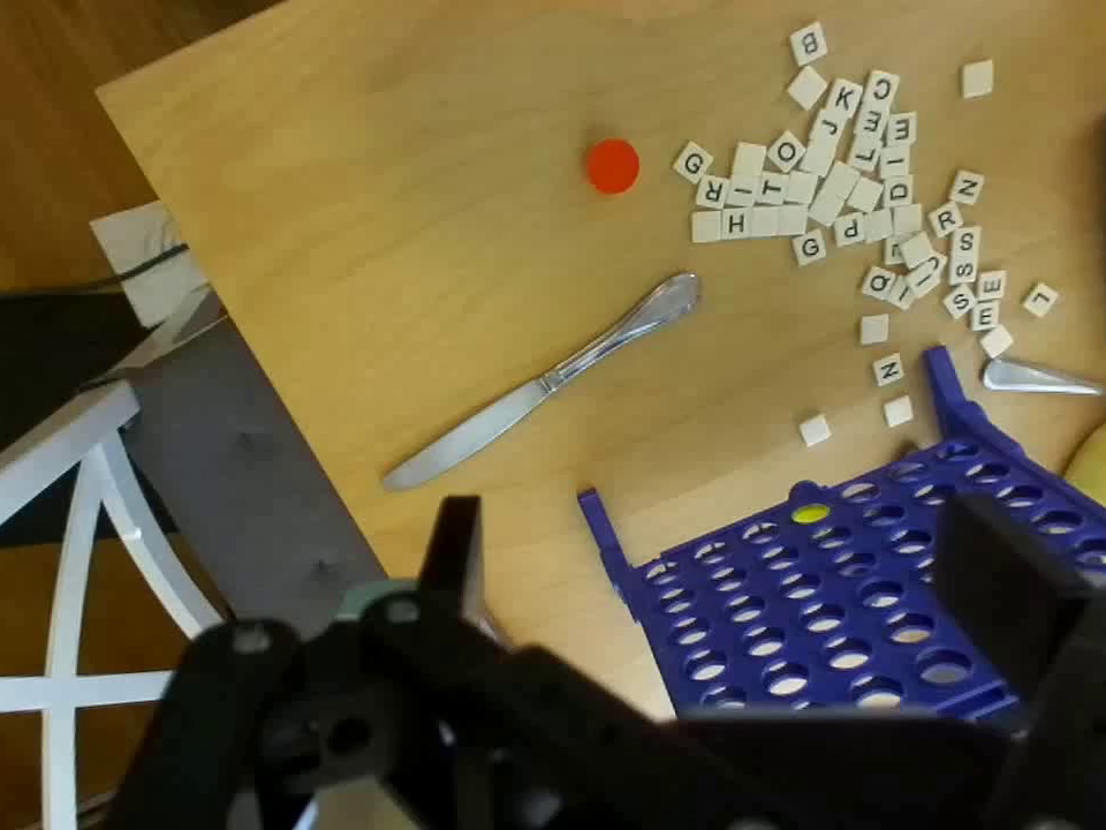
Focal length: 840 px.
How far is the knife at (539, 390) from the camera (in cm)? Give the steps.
True size ≈ 24.4 cm
Endpoints: (397, 489), (698, 281)
Size in the image = sqrt((698 - 397)^2 + (489 - 281)^2) = 366 px
Distance = focal length * true size / size in the image = 840 * 24.4 / 366 = 56.0 cm
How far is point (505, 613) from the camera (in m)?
0.634
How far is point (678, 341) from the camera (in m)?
0.569
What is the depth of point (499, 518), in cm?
60.1
